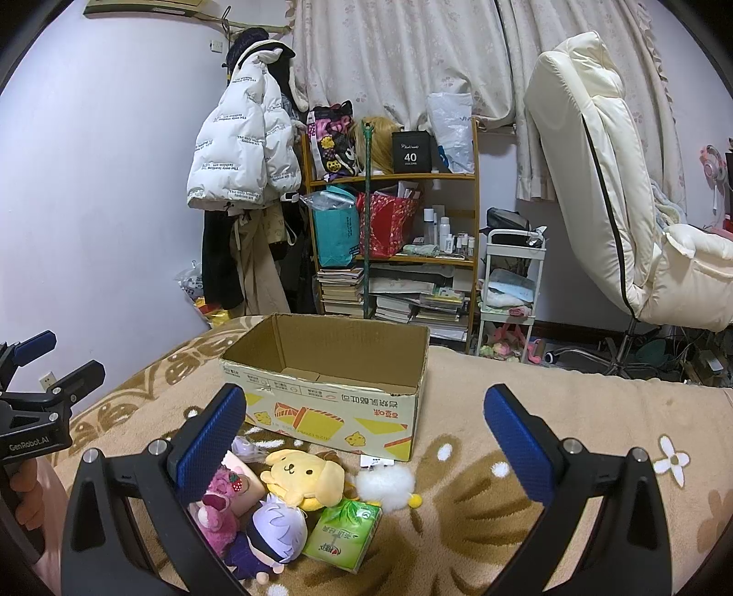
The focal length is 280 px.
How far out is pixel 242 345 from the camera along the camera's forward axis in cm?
36.2

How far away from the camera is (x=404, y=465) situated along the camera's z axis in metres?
0.29

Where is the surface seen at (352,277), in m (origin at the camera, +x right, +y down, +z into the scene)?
(-0.052, -0.111, 1.165)

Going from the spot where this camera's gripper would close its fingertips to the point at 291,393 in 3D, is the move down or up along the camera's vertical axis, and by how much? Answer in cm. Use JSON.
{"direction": "down", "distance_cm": 6.0}

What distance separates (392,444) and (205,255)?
3.771ft

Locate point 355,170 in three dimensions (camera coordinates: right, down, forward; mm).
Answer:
(-41, -552, 1079)

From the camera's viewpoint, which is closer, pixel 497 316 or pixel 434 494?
pixel 434 494

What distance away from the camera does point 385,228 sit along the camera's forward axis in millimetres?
1060

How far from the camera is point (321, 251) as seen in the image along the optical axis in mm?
1156

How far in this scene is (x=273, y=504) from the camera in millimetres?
206

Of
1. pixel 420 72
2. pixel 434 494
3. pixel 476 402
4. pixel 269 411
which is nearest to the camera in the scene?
pixel 434 494

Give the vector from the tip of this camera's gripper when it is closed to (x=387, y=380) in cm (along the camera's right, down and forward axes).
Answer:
(3.3, 8.0, 29.4)

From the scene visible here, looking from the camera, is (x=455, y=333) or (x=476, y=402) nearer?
(x=476, y=402)

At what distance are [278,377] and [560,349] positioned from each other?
120.1 centimetres

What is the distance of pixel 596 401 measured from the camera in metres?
0.32

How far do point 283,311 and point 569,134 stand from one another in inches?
50.69

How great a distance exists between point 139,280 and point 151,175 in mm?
491

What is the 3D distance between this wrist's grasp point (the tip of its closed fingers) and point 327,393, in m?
0.16

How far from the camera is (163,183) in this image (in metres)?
0.99

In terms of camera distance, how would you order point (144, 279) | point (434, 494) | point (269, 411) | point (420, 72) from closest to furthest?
1. point (434, 494)
2. point (269, 411)
3. point (420, 72)
4. point (144, 279)

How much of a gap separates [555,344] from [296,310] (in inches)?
49.68

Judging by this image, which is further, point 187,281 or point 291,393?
point 187,281

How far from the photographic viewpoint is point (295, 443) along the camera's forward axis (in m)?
0.33

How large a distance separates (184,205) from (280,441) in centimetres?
127.9

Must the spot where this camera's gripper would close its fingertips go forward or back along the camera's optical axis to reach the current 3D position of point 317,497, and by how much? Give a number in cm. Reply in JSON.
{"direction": "forward", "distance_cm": 7.9}

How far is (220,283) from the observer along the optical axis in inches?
44.31

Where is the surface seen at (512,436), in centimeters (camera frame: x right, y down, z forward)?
(4.8, 4.3, 7.6)
